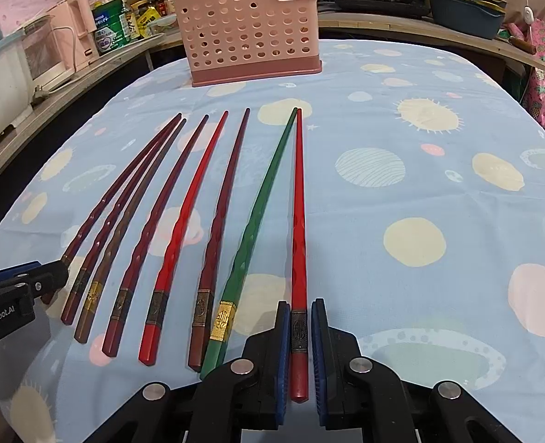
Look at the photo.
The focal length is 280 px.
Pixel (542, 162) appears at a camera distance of 170 mm.
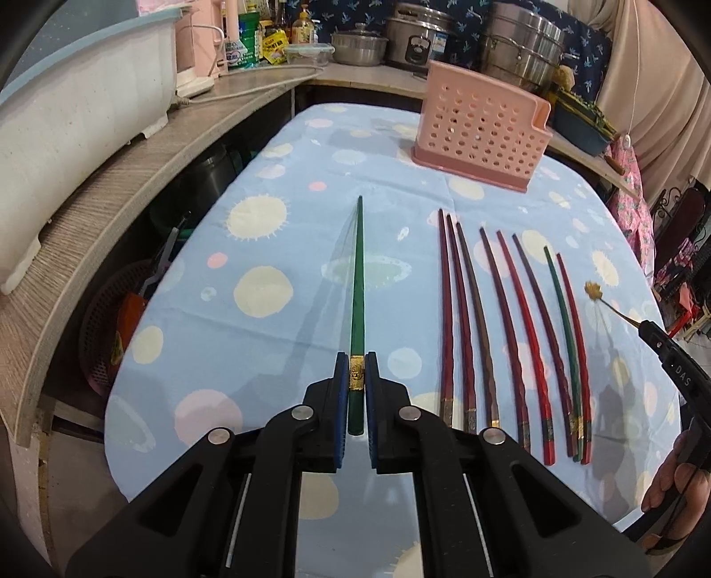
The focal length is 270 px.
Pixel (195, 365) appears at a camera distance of 166 mm.
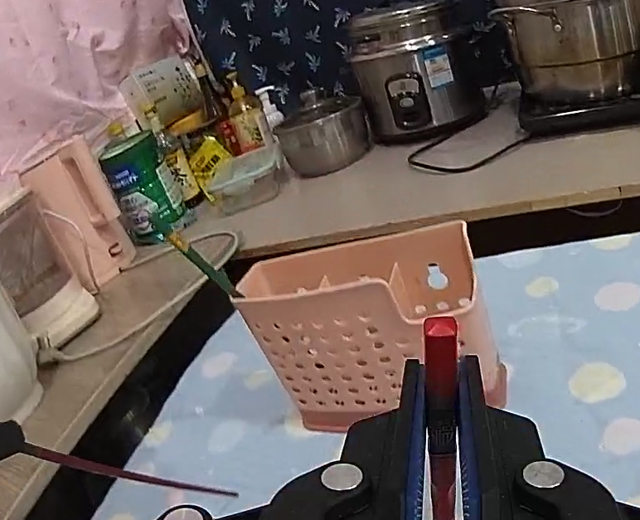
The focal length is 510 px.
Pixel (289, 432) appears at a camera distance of 463 mm.
